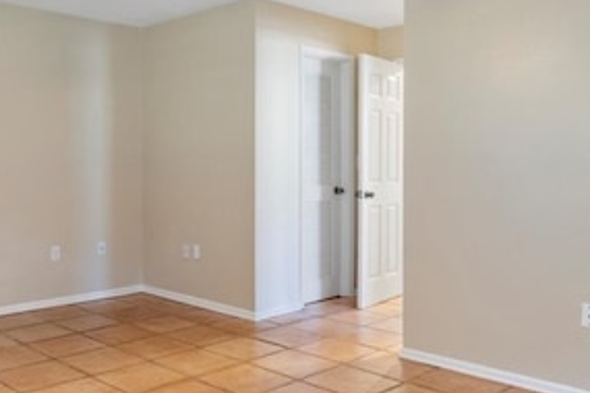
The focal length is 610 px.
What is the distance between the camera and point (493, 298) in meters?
3.52

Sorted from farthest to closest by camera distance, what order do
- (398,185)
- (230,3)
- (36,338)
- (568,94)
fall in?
1. (398,185)
2. (230,3)
3. (36,338)
4. (568,94)

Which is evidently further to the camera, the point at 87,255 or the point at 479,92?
the point at 87,255

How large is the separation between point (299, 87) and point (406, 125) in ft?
4.59

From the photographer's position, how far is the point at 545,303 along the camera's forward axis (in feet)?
11.0

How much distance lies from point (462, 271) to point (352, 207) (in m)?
1.88

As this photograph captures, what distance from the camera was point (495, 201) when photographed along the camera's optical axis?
3499 millimetres

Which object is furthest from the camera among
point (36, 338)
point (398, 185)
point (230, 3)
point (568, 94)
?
point (398, 185)

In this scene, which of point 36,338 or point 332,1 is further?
point 332,1

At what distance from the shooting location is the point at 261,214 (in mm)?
4687

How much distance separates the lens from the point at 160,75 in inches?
208

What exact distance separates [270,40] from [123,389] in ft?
9.11

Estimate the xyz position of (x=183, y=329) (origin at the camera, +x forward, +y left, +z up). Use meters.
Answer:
(4.32, 0.81, -0.95)

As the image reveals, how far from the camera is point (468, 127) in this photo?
3.58 meters

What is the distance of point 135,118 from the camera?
539 centimetres

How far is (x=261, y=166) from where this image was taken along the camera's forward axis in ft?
15.3

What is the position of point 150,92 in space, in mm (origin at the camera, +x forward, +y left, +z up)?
(5374, 1320, 941)

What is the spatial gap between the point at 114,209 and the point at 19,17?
70.3 inches

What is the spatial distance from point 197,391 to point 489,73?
2.29m

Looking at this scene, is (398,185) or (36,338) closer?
(36,338)

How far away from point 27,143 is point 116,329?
5.44 feet

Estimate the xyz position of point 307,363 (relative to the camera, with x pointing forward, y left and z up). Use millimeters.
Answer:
(3692, -49, -980)

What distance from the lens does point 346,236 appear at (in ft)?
18.0
